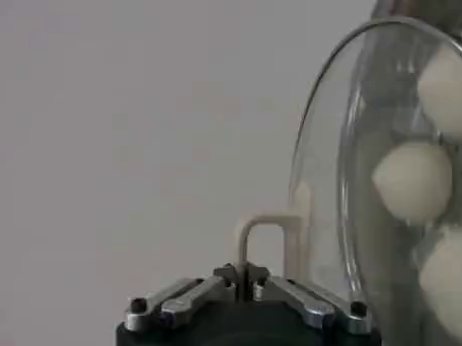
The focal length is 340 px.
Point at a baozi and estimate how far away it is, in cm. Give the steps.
Location: (415, 180)
Edge pixels: (399, 146), (436, 219)
Size in pixels = √((436 − 399)² + (219 − 146)²) = 82 px
Actual size ≈ 7.3 cm
Distance = focal length × actual size / size in pixels = 340 × 7.3 / 82 = 30.3 cm
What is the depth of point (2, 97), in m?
0.54
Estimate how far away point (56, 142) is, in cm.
54.4
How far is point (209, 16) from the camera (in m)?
0.52
